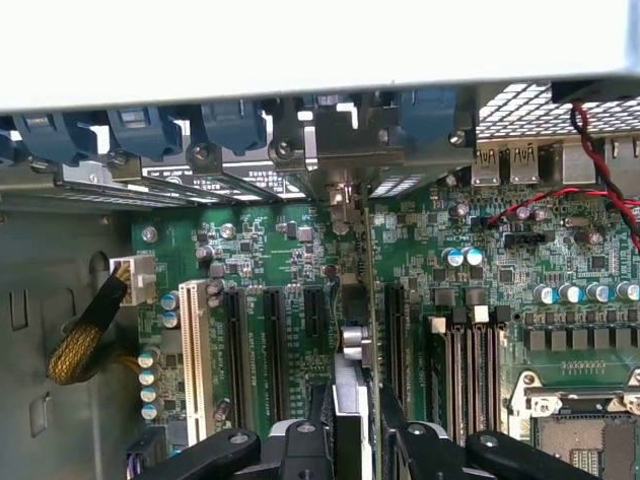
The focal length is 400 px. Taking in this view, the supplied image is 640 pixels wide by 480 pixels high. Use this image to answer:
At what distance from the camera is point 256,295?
21.0 centimetres

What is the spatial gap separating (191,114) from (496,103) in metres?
0.088

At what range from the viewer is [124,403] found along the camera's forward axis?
0.208m

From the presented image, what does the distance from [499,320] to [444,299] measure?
0.028 m

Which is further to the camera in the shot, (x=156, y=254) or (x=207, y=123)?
(x=156, y=254)

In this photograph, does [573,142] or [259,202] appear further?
[259,202]

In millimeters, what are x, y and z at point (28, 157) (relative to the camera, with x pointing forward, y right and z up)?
(97, -71, 20)

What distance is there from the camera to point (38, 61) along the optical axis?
5.4 cm

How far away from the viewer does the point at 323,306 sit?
0.204 metres

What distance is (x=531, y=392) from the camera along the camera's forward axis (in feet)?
0.660

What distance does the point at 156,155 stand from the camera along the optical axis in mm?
91

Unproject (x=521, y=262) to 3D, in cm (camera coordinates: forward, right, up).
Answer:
(20.2, 10.3, -1.1)

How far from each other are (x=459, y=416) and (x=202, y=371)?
0.133 meters

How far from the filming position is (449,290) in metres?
0.202

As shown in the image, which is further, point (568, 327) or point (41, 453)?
point (568, 327)

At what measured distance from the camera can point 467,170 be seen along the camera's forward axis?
18.9cm

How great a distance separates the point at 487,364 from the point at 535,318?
35mm
